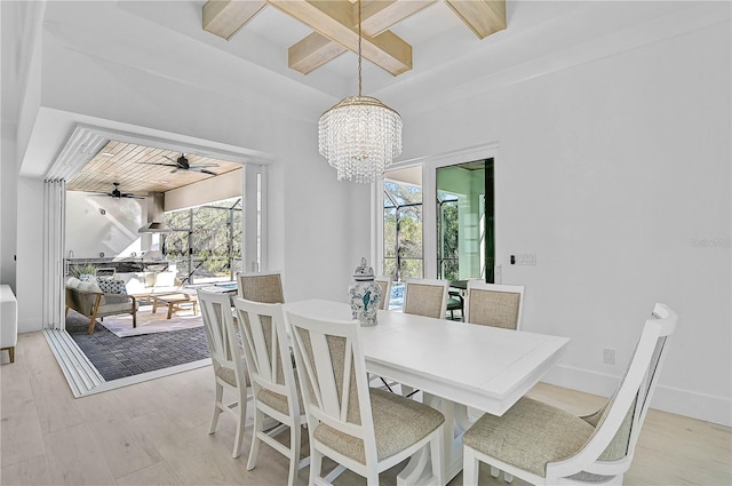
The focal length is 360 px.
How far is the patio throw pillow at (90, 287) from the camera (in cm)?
507.0
